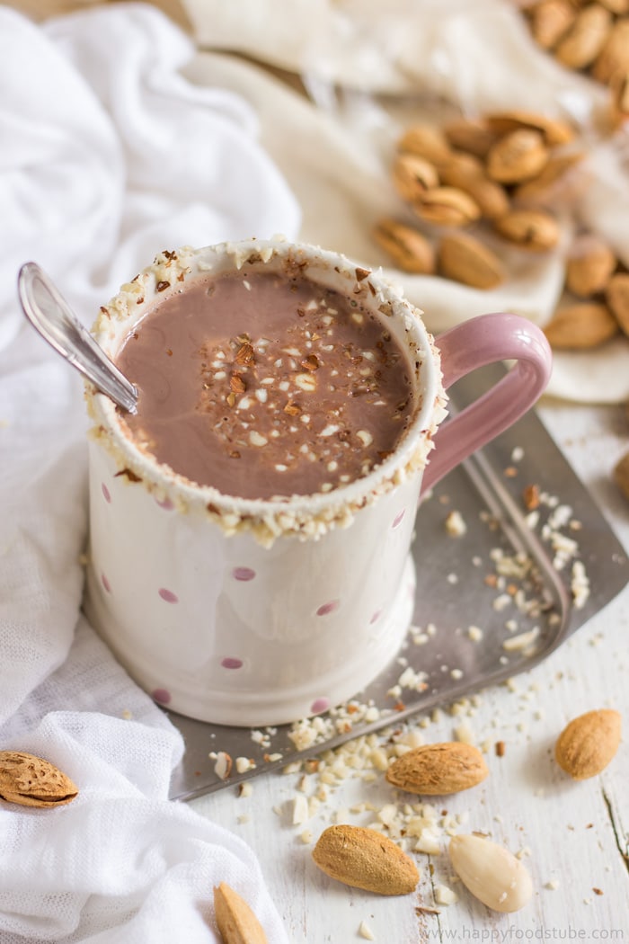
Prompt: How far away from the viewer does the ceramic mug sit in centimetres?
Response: about 39.5cm

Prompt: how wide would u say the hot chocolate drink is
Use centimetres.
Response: about 6.8cm

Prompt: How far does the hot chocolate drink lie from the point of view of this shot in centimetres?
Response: about 40.7cm

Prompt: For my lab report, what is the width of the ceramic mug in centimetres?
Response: about 11.7cm

